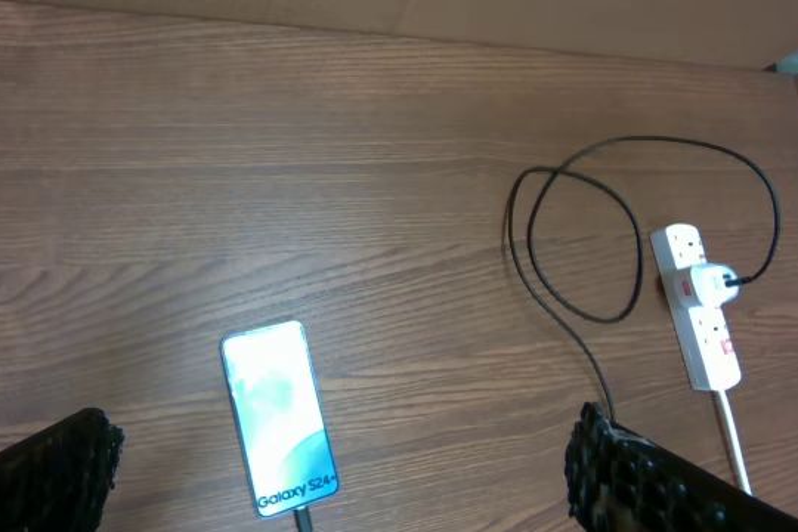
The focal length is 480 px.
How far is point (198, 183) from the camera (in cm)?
45.7
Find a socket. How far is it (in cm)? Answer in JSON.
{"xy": [713, 368], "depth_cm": 57.4}
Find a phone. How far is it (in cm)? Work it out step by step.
Position in the image: (266, 356)
Opposite edges: (238, 428), (320, 409)
Span in pixels = √((320 - 238)² + (428 - 409)²) = 84 px
Physical span ≈ 7.4 cm
Depth = focal length · physical span / span in pixels = 480 · 7.4 / 84 = 42.3 cm
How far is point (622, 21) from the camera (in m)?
0.605
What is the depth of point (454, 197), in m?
0.543
